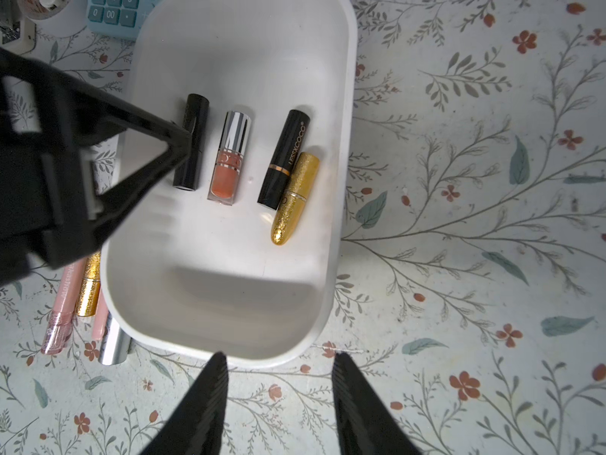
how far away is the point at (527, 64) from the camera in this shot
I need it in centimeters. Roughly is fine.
22 cm
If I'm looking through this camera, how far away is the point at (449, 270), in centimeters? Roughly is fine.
21 cm
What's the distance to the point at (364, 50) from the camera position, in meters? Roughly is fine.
0.23 m
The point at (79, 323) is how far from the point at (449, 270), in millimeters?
351 mm
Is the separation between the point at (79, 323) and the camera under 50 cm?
yes
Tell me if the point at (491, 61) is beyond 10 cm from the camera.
yes
